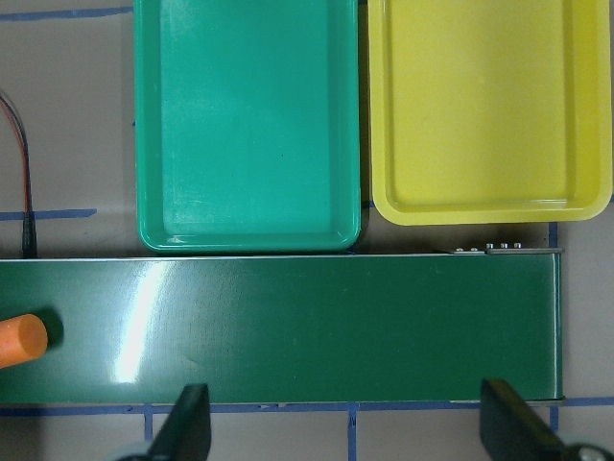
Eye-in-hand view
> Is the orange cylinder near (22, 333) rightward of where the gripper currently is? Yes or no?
no
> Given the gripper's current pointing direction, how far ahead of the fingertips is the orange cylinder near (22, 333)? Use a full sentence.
Only counting the approach direction, the orange cylinder near (22, 333) is forward of the fingertip plane by 27.1 centimeters.
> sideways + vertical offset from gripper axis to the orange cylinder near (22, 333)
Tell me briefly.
Move 29.6 centimeters left and 7.5 centimeters down.
